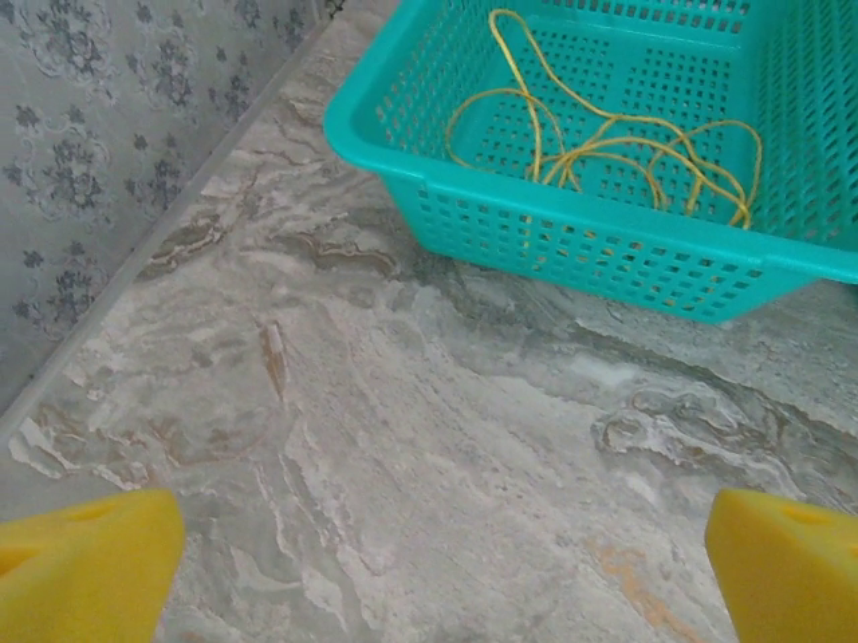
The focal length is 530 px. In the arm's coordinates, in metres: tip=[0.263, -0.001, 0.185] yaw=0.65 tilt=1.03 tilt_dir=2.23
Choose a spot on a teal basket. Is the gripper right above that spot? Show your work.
Teal basket: at (767, 63)
Spot straight below the gripper: (445, 608)
Offset right in the picture ≈ 0.241 m
Offset up in the picture ≈ 0.355 m
Picture right, in the arm's axes = (cos(yaw), sin(yaw)) = (cos(0.65), sin(0.65)) = (0.796, 0.605)
Picture up, in the arm's axes = (-sin(yaw), cos(yaw)) = (-0.605, 0.796)
Move = offset right × picture right + offset up × picture up = 0.241 × (0.796, 0.605) + 0.355 × (-0.605, 0.796) = (-0.023, 0.428) m
New position = tip + move = (0.263, -0.001) + (-0.023, 0.428) = (0.240, 0.427) m
Distance to move = √((-0.023)² + 0.428²) = 0.429 m
Lined up (within 0.02 m)? 0.429 ≥ 0.02, so no
